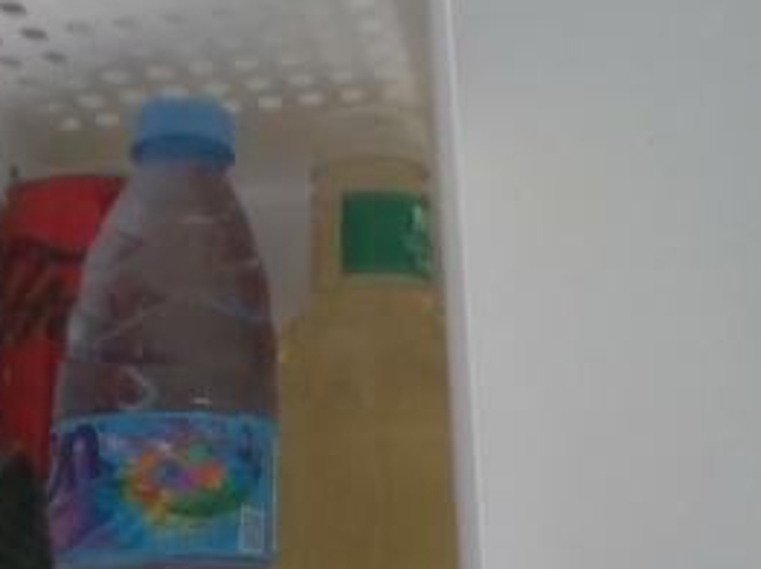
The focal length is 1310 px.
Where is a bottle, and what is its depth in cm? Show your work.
Position in the image: (161, 474)
Edge pixels: (59, 375), (274, 375)
Apparent span = 274 - 59 = 215 px
True span ≈ 5.8 cm
Depth = focal length · true span / apparent span = 1310 · 5.8 / 215 = 35.3 cm
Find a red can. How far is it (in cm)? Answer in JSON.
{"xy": [56, 207], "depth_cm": 43.3}
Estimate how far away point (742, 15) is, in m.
0.47
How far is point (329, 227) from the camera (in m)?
0.40
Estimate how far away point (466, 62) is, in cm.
47.7
